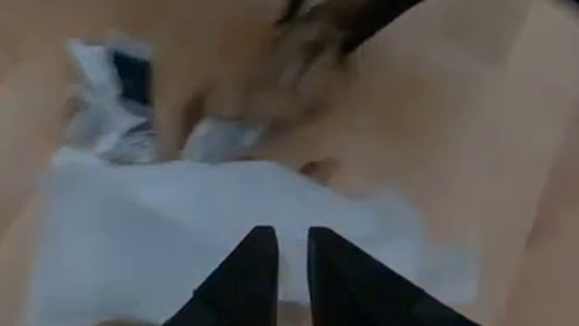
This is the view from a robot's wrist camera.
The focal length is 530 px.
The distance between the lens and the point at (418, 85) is 27.7 cm.
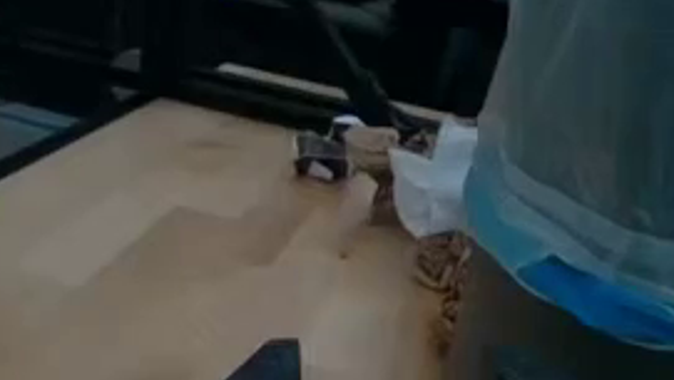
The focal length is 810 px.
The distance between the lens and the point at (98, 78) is 80.4 cm.
